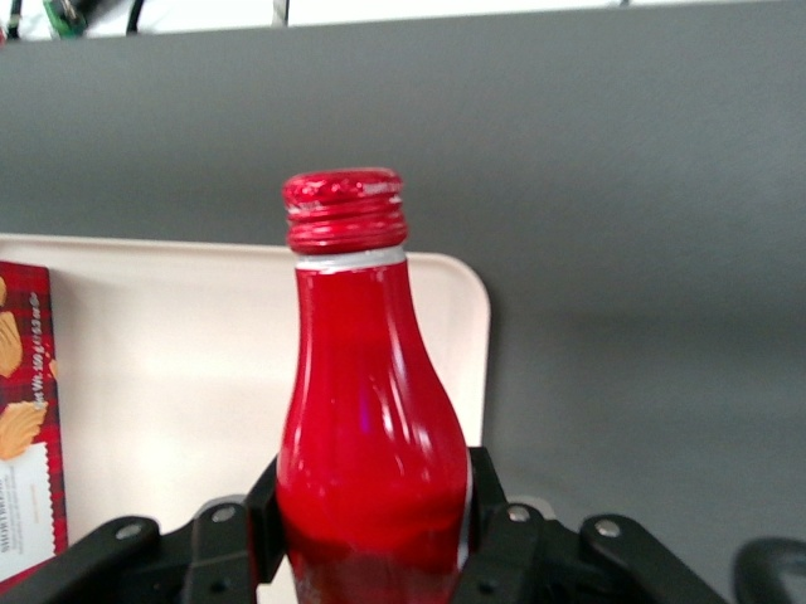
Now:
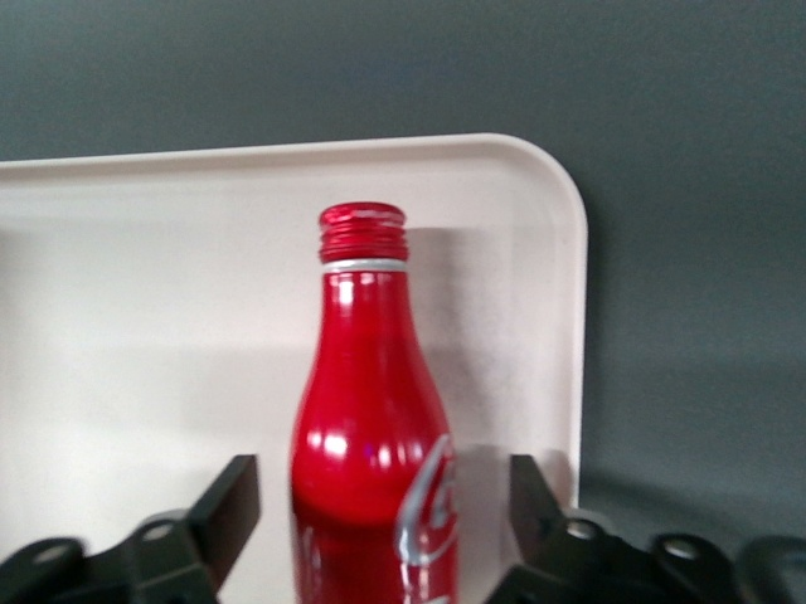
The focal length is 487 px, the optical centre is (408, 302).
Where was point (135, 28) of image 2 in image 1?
[210, 155]
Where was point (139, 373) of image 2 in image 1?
[201, 386]
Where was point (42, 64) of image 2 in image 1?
[140, 171]
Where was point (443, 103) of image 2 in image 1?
[411, 229]
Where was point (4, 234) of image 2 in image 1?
[104, 286]
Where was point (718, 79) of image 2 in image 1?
[566, 232]
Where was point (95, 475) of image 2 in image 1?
[165, 454]
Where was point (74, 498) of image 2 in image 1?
[149, 470]
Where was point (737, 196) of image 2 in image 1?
[573, 299]
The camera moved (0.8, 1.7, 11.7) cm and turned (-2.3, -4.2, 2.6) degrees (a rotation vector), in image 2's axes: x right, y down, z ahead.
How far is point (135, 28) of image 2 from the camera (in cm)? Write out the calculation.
In image 1: (210, 155)
Lens distortion: small
Corrected for the turn = (210, 155) rotated by (2.3, 4.2, -2.6) degrees = (242, 146)
Parallax in y = 146 - 28 = 118 px
Pixels from centre = 146 - 302 = -156 px
Depth = (focal length * move down - pixels from centre * move ahead) / parallax = (487 * 1.7 - (-156) * 11.7) / 118 = (827.9 - (-1825.2)) / 118 = 2653.1 / 118 = 22.5 cm
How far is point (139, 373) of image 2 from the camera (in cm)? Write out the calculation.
In image 1: (201, 386)
Lens distortion: small
Corrected for the turn = (201, 386) rotated by (2.3, 4.2, -2.6) degrees = (246, 372)
Parallax in x = 246 - 139 = 107 px
Pixels from centre = 246 - 408 = -162 px
Depth = (focal length * move right - pixels from centre * move ahead) / parallax = (487 * 0.8 - (-162) * 11.7) / 107 = (389.6 - (-1895.4)) / 107 = 2285 / 107 = 21.4 cm
